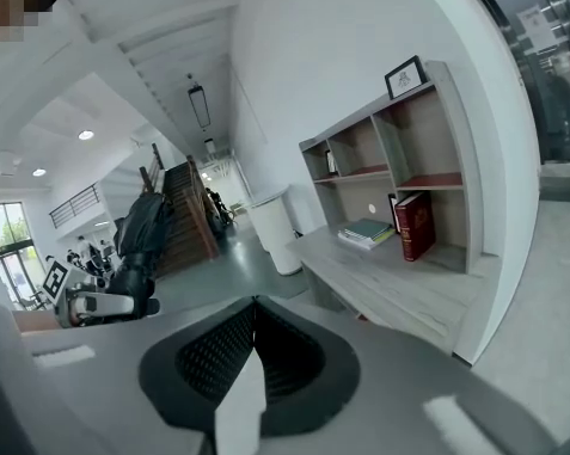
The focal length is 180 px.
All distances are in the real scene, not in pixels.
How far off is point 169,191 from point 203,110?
2755 mm

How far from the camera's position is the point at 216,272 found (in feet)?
7.419

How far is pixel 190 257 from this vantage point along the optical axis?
2.860 meters

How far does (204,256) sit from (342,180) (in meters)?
2.545

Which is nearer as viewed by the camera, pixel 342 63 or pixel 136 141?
pixel 342 63

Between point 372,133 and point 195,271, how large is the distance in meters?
2.758

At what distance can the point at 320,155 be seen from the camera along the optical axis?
1.144 m

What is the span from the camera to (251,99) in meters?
1.759

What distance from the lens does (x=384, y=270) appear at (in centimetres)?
65.6

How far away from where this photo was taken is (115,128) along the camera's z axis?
3.195 m

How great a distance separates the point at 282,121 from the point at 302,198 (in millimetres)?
762

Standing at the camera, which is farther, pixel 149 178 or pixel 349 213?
pixel 149 178

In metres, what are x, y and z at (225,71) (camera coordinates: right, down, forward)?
(-0.760, -2.150, 1.864)

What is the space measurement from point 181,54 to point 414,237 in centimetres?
256.1

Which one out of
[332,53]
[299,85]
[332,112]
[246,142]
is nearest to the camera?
[332,53]

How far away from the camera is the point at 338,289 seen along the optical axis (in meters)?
0.668

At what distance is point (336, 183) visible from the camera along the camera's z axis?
116.0 cm

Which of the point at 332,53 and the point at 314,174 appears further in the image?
the point at 314,174

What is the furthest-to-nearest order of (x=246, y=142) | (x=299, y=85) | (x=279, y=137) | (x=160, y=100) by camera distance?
1. (x=246, y=142)
2. (x=160, y=100)
3. (x=279, y=137)
4. (x=299, y=85)

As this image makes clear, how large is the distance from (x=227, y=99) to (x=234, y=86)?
0.714m

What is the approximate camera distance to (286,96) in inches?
45.46

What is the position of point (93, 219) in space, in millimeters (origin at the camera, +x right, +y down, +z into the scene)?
(-5811, -139, 3730)

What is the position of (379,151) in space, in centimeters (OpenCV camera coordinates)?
(43.2, -33.4, 73.7)
